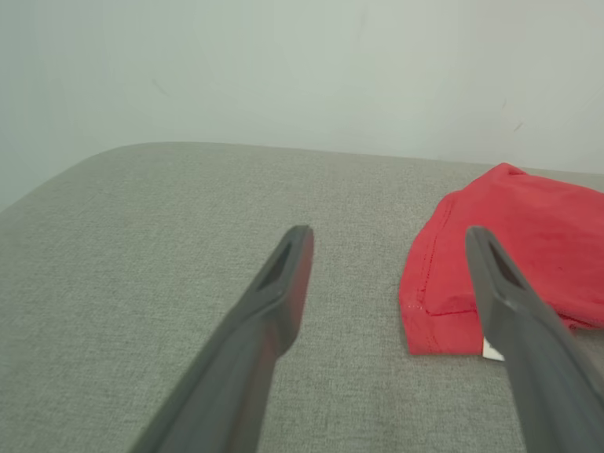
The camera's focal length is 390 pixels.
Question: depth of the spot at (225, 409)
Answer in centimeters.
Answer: 6.6

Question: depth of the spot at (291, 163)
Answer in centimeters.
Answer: 42.3

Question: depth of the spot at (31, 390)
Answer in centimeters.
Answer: 21.8

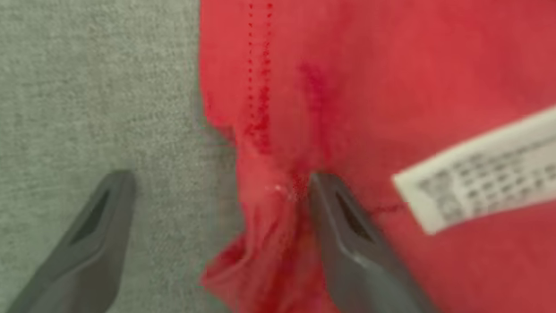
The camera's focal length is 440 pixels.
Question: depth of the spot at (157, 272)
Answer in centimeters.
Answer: 9.7

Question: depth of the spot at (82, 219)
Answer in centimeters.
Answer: 8.4

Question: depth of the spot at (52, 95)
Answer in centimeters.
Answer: 9.3

